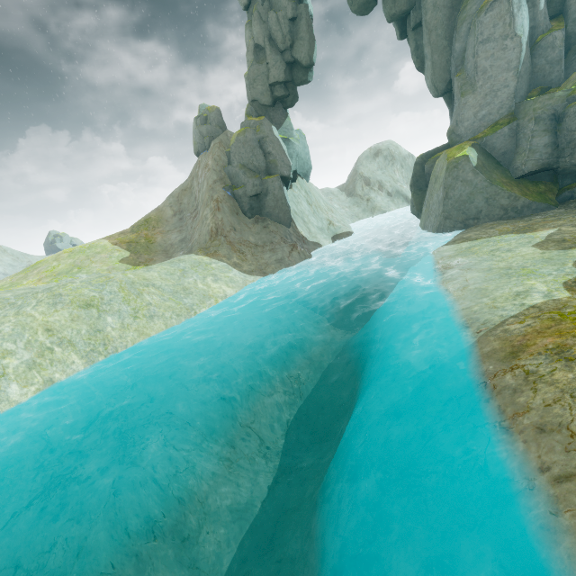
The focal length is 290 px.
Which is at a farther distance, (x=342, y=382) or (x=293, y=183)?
(x=293, y=183)

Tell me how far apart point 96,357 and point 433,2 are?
33910 mm

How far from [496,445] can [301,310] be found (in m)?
17.3

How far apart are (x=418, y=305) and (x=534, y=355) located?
5890mm

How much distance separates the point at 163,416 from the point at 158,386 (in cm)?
191

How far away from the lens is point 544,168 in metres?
18.7

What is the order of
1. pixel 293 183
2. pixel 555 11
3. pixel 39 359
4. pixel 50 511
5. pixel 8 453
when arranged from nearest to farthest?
pixel 50 511 → pixel 8 453 → pixel 39 359 → pixel 555 11 → pixel 293 183

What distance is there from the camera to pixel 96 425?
12125mm

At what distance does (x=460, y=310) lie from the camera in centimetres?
943

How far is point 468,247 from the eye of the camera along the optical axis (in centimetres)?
1526

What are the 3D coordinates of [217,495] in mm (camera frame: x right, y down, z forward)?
(-2708, 7952, 11039)

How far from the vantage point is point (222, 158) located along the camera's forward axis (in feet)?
101

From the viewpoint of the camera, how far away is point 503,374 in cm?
595

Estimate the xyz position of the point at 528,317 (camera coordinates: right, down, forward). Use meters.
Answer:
(6.06, 0.74, 7.25)

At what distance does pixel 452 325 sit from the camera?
8953 mm

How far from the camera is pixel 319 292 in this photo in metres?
25.6

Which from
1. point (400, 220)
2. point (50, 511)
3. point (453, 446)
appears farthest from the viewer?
point (400, 220)

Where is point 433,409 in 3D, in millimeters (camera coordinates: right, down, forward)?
(3424, 2852, 6785)

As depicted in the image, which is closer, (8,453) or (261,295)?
(8,453)

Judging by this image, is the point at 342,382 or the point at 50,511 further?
the point at 342,382

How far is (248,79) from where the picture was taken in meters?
30.4

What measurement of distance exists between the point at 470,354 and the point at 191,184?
35900 millimetres

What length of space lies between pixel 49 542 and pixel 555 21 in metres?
40.1
